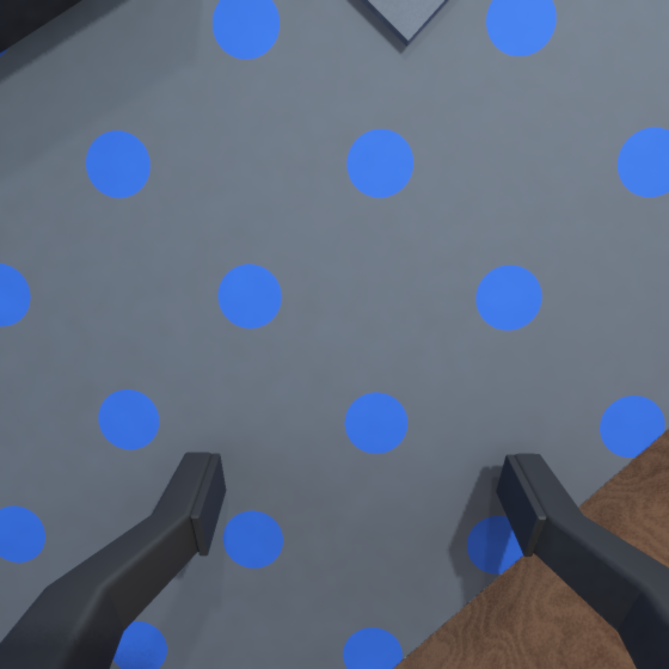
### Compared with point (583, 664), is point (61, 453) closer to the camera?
yes

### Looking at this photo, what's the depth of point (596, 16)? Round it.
12 centimeters

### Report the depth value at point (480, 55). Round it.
13 centimeters

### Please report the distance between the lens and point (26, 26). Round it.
13 centimeters

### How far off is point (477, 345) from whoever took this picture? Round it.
13 centimeters

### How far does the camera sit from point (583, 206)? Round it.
13 centimeters

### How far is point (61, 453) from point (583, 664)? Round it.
36 centimeters

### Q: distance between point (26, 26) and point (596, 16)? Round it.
17 centimeters

